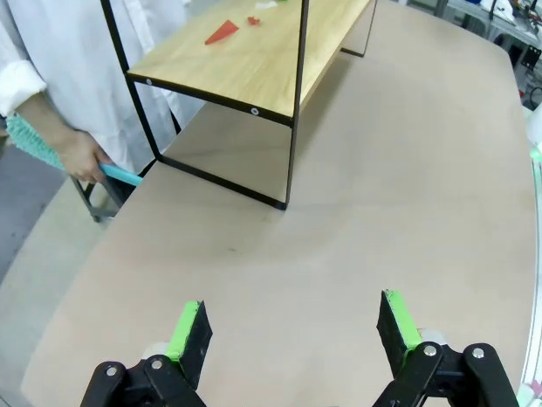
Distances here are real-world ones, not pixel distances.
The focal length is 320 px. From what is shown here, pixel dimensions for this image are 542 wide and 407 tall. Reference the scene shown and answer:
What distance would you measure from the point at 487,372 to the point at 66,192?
5.780 ft

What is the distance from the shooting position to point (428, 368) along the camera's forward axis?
80mm

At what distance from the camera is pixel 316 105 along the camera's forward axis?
1.669 ft

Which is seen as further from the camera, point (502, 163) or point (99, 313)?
point (502, 163)

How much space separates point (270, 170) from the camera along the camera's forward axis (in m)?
0.439

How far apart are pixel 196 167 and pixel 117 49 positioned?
0.203 m

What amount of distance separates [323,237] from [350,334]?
0.122 m

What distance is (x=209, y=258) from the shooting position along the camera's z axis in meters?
0.373

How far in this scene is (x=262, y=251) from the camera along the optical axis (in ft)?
1.239

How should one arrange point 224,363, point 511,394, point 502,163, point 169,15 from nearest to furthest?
point 511,394
point 224,363
point 502,163
point 169,15

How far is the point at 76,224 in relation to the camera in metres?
1.322

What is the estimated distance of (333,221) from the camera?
39.9 centimetres

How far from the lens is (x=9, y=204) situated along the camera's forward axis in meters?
1.385

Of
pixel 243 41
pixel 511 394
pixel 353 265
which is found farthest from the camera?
pixel 353 265

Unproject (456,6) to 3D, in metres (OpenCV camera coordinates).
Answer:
(1.013, -1.083, 1.279)

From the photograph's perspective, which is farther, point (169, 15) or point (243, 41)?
point (169, 15)

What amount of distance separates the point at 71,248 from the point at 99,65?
1.138m

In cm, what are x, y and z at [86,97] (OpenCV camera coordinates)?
(-31.4, -18.2, 45.7)

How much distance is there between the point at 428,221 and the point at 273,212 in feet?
0.703

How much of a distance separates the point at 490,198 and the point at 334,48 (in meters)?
0.334

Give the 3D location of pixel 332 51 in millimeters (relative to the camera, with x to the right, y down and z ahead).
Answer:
(69, -172, 325)

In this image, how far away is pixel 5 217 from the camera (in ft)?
4.412
